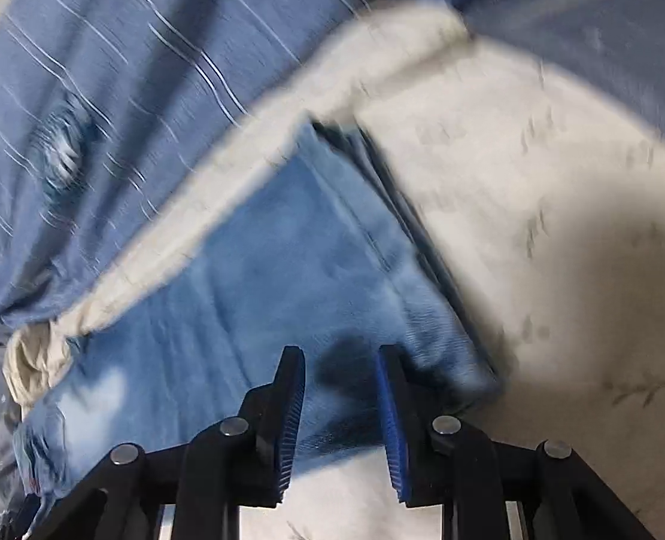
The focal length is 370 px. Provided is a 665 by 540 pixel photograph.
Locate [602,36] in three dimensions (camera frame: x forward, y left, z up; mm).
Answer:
(144, -165, 140)

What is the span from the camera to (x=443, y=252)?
0.151 m

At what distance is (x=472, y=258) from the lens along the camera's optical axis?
5.60 inches

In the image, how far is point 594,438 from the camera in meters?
0.087

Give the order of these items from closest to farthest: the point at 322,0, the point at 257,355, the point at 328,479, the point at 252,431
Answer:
1. the point at 252,431
2. the point at 328,479
3. the point at 257,355
4. the point at 322,0

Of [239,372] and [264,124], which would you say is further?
[264,124]

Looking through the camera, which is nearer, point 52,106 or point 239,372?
point 239,372

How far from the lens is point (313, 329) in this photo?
155 mm

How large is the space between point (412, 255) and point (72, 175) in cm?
45.8

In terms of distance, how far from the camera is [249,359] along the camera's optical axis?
0.169 meters

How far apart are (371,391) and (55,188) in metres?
0.485

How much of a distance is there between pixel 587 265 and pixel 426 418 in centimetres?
8.5

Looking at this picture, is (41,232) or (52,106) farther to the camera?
(41,232)

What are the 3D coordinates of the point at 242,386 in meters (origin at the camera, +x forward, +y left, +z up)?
(0.165, 0.043, -0.056)

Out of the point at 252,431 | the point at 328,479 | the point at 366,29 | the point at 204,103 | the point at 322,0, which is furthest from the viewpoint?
the point at 204,103

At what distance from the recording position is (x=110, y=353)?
30.4 cm

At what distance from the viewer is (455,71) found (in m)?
0.195

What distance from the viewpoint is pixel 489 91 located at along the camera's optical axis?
173 millimetres

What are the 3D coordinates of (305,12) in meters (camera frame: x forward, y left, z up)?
(0.281, 0.026, 0.239)

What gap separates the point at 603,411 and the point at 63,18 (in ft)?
1.924

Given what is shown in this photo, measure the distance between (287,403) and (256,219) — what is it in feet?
0.445

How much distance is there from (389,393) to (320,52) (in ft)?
1.008

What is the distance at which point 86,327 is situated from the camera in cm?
43.5
